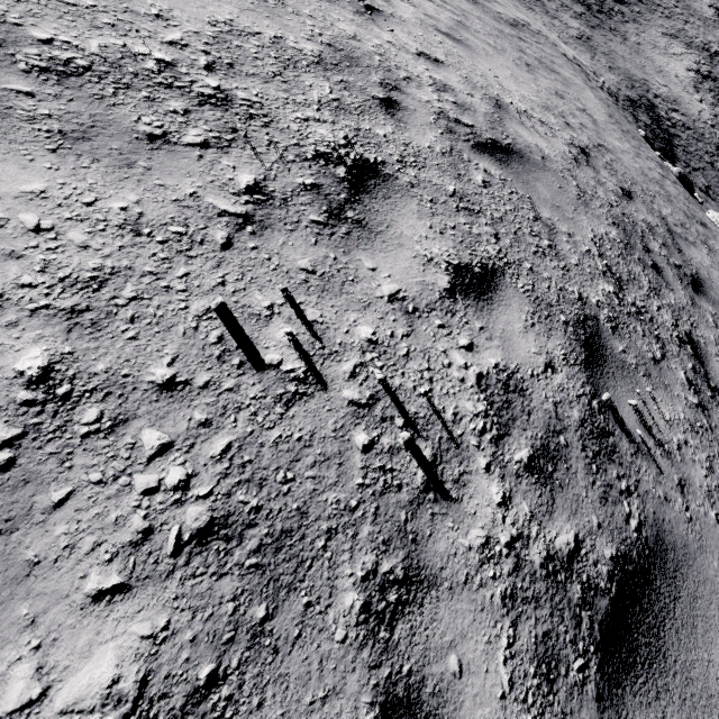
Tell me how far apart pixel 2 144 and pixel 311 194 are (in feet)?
4.34

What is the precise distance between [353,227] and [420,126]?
193cm

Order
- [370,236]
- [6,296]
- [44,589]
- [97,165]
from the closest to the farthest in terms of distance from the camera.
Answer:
[44,589] < [6,296] < [97,165] < [370,236]

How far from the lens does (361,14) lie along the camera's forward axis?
175 inches

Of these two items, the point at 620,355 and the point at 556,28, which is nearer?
the point at 620,355

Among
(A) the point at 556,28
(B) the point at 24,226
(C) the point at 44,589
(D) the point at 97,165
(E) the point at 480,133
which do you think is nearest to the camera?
(C) the point at 44,589

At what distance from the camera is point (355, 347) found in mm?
1700

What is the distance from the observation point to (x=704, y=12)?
5859cm

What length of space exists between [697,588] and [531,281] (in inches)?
84.1

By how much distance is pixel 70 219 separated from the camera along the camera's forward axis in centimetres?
138

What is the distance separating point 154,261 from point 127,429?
70cm

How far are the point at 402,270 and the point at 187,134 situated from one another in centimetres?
137

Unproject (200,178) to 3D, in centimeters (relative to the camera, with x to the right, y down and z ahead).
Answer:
(-79, -90, 179)

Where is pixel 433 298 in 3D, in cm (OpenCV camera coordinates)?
(44, -37, 216)

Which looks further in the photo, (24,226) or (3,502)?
(24,226)

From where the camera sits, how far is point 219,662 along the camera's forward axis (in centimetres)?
97

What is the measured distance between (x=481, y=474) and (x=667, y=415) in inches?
87.9

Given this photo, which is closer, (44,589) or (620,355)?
(44,589)

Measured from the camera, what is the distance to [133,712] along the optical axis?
86cm

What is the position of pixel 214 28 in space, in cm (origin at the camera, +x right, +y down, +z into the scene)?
(-104, -238, 258)

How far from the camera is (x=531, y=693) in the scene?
4.28 ft

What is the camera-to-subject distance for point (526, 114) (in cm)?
568

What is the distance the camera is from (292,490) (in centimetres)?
126
